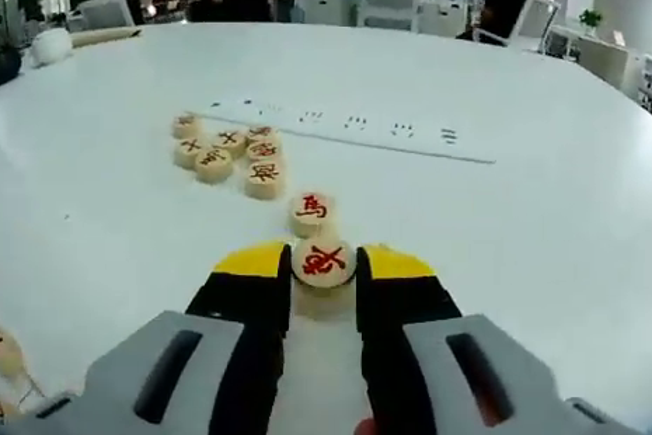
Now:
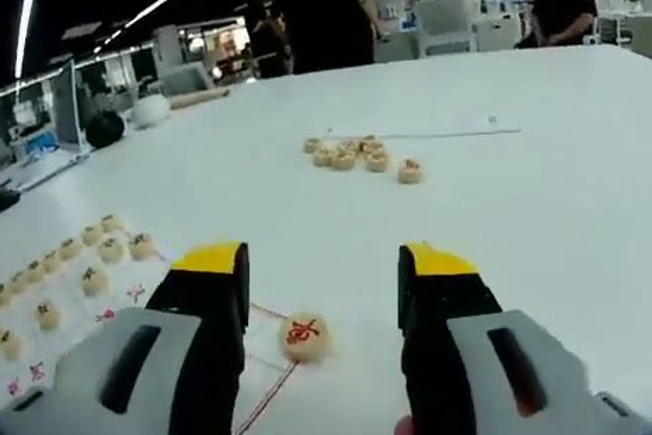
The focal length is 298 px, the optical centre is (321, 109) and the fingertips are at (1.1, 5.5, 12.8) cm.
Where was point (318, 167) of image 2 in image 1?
[178, 167]
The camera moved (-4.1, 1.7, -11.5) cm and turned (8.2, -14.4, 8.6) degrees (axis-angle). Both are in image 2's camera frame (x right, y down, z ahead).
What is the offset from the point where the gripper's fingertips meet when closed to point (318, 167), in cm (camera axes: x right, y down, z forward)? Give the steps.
In image 1: (178, 167)
Lens distortion: significant, but it mostly cancels in the depth
Without the rotation = (178, 167) rotated by (-8.2, 14.4, -8.6) degrees = (270, 221)
Shift in y = 221 − 167 = 54 px
Pixels from centre = 221 − 109 = 112 px
Depth = (focal length × move down − pixels from centre × move ahead) ÷ shift = (298 × 1.7 − 112 × (-11.5)) ÷ 54 = (506.6 − (-1288)) ÷ 54 = 1794.6 ÷ 54 = 33.2 cm
Right of the camera = (x − centre x) × depth ÷ focal length = (318 − 321) × 33.2 ÷ 298 = -0.3 cm
Down from the camera = (y − centre y) × depth ÷ focal length = (167 − 109) × 33.2 ÷ 298 = 6.5 cm
From the fingertips = (right, down, depth) − fingertips = (-0.3, 6.5, 33.2) − (1.1, 5.5, 12.8) = (-1.4, 1.0, 20.4) cm
Between the fingers? no
